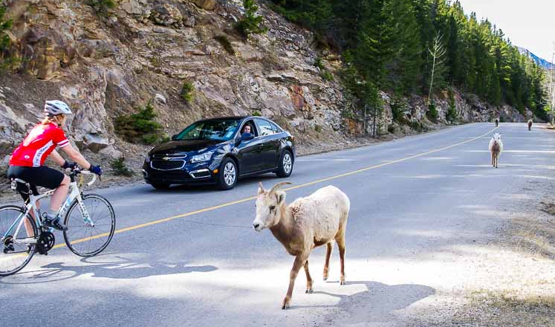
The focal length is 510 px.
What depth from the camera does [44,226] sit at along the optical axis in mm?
6296

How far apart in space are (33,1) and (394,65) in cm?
4177

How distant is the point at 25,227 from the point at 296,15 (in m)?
35.8

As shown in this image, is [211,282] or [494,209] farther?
[494,209]

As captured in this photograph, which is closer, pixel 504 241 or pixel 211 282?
pixel 211 282

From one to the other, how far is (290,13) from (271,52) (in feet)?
21.6

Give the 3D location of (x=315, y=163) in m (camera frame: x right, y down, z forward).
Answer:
(1.49, 0.01, 20.23)

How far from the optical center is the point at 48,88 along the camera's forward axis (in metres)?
17.4

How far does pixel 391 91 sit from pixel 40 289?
51.3 metres

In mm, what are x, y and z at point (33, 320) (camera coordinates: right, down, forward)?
(-2196, 1412, 4566)

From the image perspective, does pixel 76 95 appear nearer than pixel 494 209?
No

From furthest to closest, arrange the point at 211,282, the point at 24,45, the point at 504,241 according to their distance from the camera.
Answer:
1. the point at 24,45
2. the point at 504,241
3. the point at 211,282

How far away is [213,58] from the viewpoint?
2887 centimetres

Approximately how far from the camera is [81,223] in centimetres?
715

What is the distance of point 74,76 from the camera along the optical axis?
61.4 feet

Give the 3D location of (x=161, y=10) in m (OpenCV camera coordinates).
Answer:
(-6.23, -8.21, 27.31)

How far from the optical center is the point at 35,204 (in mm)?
6217

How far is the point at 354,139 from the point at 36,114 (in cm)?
2513

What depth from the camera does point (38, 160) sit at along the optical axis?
6093 mm

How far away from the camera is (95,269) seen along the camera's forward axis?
20.4ft

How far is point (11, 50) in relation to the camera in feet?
54.3

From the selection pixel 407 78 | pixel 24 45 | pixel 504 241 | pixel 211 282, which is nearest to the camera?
pixel 211 282

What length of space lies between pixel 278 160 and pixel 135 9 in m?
15.4
